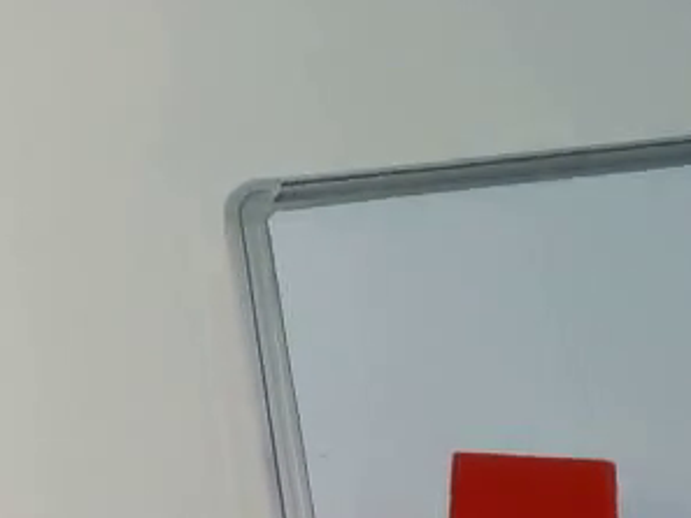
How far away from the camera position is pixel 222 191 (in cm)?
58.8

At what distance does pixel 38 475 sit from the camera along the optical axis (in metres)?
0.495

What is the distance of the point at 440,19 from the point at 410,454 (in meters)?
0.246

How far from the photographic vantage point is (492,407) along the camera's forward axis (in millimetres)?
514

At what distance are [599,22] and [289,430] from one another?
271 mm

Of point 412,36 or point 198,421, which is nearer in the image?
point 198,421

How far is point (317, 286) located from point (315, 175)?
60 mm

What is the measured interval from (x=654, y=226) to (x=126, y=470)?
231mm

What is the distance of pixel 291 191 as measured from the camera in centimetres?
58.3

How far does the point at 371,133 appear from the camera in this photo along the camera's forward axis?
61.3 centimetres

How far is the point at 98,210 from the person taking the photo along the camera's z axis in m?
0.580

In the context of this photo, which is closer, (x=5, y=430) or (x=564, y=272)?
(x=5, y=430)

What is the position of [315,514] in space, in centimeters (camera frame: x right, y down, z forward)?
(-1.0, 8.7, 48.4)

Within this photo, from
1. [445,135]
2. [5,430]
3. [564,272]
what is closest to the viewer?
[5,430]

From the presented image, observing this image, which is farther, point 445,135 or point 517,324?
point 445,135

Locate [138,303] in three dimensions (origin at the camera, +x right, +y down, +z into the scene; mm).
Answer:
(-80, 17, 548)

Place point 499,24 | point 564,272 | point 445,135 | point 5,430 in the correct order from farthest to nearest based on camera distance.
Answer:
1. point 499,24
2. point 445,135
3. point 564,272
4. point 5,430

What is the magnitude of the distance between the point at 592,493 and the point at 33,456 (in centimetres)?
19.8

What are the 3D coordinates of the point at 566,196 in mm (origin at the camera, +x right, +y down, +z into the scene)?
(90, -26, 584)

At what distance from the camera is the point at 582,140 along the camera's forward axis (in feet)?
2.008

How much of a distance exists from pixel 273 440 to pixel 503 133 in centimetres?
18.7

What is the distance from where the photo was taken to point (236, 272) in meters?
0.556

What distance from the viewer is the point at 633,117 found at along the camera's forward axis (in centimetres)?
62.3
